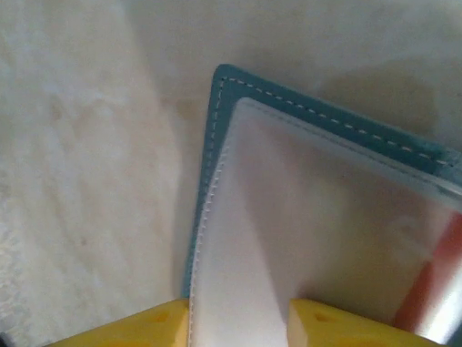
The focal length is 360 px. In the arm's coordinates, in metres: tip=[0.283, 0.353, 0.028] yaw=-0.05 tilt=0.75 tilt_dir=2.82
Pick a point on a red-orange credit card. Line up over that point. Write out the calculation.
Red-orange credit card: at (440, 264)
Going straight down, the gripper lands at: (267, 298)
Offset right in the image ~ 0.041 m
Offset up in the image ~ 0.025 m
Image right, in the arm's axes = (cos(yaw), sin(yaw)) = (cos(-0.05), sin(-0.05)) = (0.999, -0.050)
Image up, in the arm's axes = (-sin(yaw), cos(yaw)) = (0.050, 0.999)
Move = offset right * image right + offset up * image up = 0.041 * (0.999, -0.050) + 0.025 * (0.050, 0.999) = (0.042, 0.023) m
Target = tip + move = (0.283, 0.353) + (0.042, 0.023) = (0.325, 0.376) m
Length of the move = sqrt(0.042**2 + 0.023**2) = 0.048 m
Lined up to begin with (within 0.02 m)? 0.048 >= 0.02, so no
